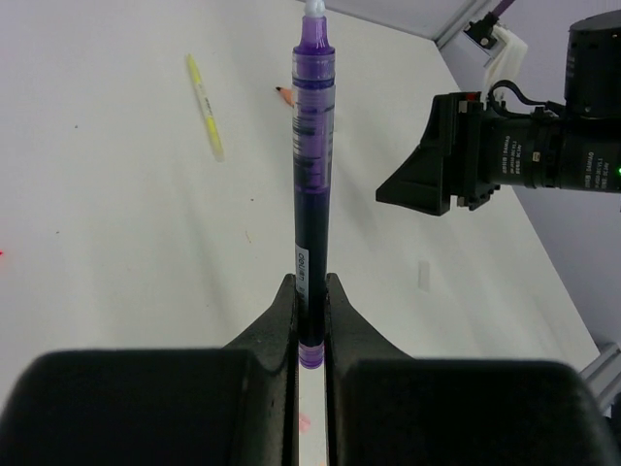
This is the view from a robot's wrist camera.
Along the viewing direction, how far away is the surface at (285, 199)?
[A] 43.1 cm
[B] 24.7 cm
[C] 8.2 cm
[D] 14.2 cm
[A] 43.1 cm
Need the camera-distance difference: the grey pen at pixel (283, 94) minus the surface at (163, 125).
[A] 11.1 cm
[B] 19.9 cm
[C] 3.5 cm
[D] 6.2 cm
[A] 11.1 cm
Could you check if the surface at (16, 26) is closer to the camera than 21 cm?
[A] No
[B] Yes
[A] No
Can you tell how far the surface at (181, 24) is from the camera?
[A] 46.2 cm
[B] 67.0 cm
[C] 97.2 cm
[A] 46.2 cm
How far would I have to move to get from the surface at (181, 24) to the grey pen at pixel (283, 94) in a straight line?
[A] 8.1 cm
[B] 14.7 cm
[B] 14.7 cm
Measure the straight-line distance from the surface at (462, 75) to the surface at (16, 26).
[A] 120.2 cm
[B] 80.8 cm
[B] 80.8 cm
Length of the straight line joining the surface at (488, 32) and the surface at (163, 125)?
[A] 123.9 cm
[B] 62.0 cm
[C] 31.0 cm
[C] 31.0 cm
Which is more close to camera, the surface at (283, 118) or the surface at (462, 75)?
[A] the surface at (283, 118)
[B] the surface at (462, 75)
[A] the surface at (283, 118)
